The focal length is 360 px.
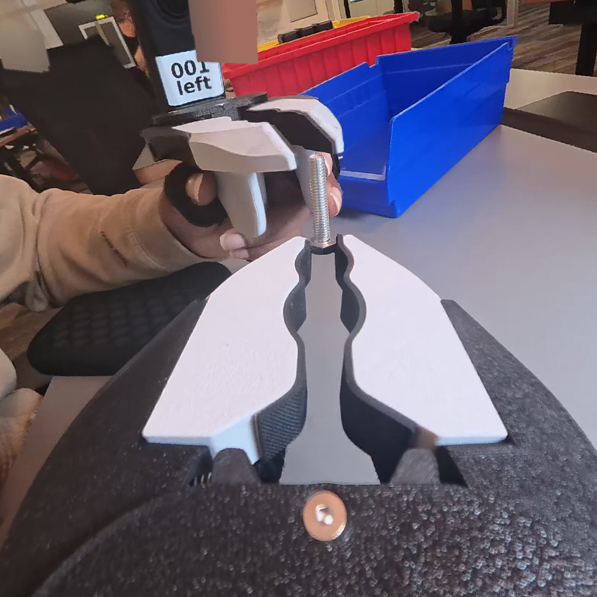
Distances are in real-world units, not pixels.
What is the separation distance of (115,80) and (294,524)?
4.896ft

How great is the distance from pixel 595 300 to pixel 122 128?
4.306 ft

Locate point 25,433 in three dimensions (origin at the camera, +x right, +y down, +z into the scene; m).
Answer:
(-0.208, 0.101, 0.307)

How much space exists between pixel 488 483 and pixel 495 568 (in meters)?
0.013

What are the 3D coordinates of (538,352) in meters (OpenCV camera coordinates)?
(0.142, 0.031, 0.205)

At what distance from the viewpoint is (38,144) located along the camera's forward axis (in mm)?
3912

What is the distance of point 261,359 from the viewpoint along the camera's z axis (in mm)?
81

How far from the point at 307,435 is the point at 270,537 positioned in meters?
0.171

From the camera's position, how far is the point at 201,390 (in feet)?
0.248

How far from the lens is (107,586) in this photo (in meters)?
0.049

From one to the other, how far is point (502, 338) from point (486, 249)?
0.095 meters

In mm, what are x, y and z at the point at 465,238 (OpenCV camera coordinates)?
(148, -54, 301)

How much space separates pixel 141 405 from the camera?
0.073 m

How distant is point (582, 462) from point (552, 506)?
0.43 inches

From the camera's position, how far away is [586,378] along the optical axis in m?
0.187

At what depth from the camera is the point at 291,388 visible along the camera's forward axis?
74 mm

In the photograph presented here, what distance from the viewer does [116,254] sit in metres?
0.345

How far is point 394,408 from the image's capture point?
69 mm
